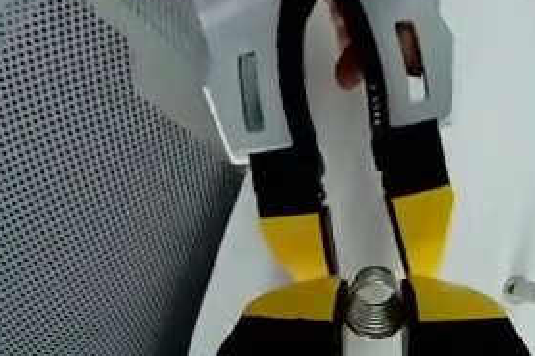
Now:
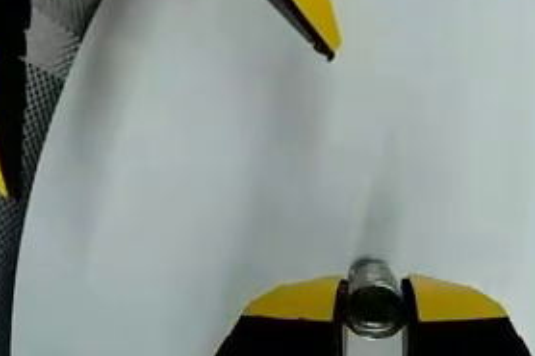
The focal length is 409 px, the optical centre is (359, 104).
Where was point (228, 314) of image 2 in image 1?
hidden
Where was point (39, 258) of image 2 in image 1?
[235, 302]
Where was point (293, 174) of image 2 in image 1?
[466, 231]
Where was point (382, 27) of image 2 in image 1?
[520, 124]
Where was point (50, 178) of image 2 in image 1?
[249, 234]
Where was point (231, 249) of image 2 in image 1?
hidden
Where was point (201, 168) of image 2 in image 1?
hidden
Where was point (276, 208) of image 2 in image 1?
[455, 255]
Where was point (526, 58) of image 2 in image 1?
out of view
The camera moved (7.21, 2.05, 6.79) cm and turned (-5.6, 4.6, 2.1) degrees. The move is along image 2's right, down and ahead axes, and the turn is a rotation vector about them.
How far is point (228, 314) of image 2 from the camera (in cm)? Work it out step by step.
Same point in image 1: hidden, so can't triangulate
Depth by eye: about 14.2 cm
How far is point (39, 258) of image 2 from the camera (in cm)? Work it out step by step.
Same point in image 1: (235, 302)
Lens distortion: too large to triangulate
Depth by eye: about 14.2 cm
